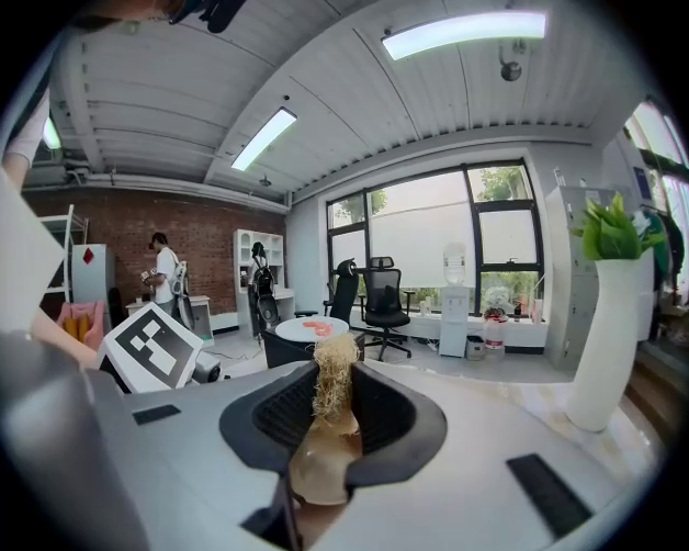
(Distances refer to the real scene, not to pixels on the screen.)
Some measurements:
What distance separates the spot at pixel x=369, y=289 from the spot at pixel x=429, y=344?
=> roughly 3.7 feet
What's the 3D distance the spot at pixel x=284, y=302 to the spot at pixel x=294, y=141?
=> roughly 9.7 feet
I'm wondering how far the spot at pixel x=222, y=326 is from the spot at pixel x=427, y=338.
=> roughly 11.2 feet
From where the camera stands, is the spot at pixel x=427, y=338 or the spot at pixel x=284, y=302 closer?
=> the spot at pixel x=427, y=338
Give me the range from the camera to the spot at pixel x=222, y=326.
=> roughly 8.3 feet
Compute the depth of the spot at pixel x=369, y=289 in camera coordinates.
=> roughly 7.5 feet
